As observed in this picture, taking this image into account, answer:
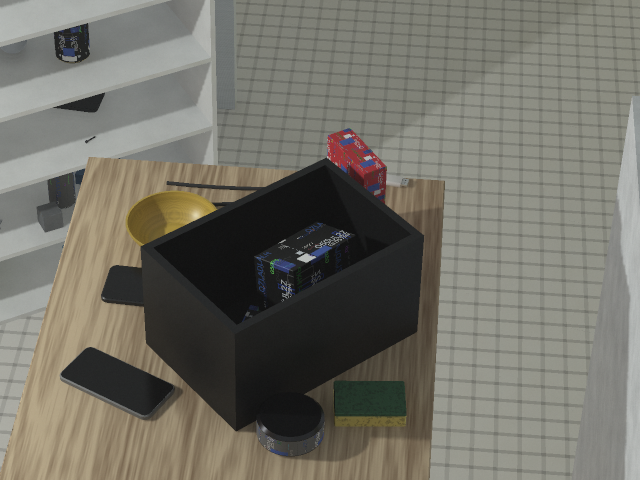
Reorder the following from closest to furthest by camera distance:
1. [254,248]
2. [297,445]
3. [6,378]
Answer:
[297,445] < [254,248] < [6,378]

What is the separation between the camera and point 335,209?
255.4cm

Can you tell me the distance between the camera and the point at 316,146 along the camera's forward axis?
426.5cm

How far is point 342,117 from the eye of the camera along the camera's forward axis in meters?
4.347

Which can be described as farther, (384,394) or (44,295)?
(44,295)

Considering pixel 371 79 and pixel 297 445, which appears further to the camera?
pixel 371 79

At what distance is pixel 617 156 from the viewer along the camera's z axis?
4.259 m

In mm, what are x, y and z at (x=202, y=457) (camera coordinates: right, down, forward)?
(-146, 270, 2357)

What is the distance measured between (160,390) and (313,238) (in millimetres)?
276

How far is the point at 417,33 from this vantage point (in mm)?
4607

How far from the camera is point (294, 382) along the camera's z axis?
241.5cm

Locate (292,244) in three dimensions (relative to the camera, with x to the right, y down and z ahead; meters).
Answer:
(-0.035, 0.006, 2.437)

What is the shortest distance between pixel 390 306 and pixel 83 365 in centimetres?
40.5

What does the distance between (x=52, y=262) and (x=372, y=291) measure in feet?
5.392

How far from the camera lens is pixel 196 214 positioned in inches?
105.61

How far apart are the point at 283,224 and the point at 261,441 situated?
1.060 feet

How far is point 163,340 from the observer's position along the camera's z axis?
96.76 inches
